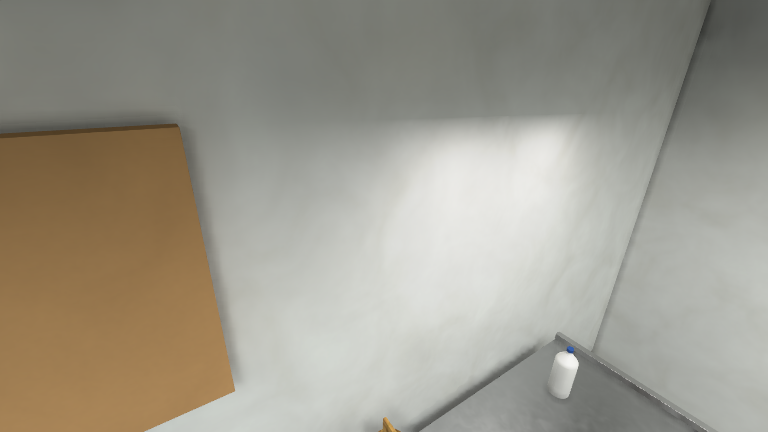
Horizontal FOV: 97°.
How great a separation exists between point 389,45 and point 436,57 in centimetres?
19.4

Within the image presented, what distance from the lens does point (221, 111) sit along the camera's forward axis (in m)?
0.85

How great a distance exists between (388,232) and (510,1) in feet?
3.13

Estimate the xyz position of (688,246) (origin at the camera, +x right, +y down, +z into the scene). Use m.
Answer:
(2.228, 0.223, 2.515)

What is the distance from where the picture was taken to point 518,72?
140.1 centimetres

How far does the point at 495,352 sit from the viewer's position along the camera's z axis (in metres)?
2.16

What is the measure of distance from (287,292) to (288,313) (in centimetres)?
8.5

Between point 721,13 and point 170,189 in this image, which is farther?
point 721,13

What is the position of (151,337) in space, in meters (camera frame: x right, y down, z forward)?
(-0.584, 0.305, 0.863)

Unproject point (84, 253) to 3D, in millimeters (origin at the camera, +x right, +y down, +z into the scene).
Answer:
(-633, 79, 727)

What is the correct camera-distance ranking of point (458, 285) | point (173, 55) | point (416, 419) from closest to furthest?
point (173, 55)
point (458, 285)
point (416, 419)

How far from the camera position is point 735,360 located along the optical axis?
7.959 feet

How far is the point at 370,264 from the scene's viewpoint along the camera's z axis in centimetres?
130.6

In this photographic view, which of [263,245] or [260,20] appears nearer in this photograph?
[260,20]

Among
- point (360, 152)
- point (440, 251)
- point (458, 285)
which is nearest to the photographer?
point (360, 152)

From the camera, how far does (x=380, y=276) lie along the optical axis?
53.45 inches

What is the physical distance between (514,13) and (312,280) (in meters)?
1.22

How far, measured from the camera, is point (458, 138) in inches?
52.71

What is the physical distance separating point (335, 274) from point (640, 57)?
6.745 ft

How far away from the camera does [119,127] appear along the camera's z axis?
72.4 centimetres

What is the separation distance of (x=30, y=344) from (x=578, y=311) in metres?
3.09

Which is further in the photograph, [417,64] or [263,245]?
[417,64]

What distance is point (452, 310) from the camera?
1.73 metres
